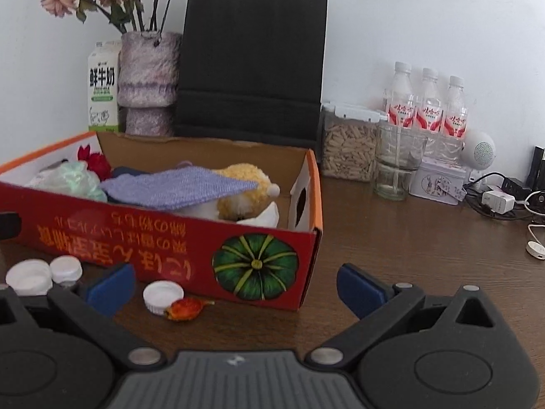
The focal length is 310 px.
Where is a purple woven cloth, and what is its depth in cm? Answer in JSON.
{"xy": [177, 188], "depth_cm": 23.3}
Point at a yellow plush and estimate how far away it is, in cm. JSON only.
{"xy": [249, 203], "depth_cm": 29.7}
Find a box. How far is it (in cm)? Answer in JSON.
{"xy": [165, 247], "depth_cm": 21.4}
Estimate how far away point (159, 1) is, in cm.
53.4
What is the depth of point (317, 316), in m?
0.214
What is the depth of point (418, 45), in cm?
49.0
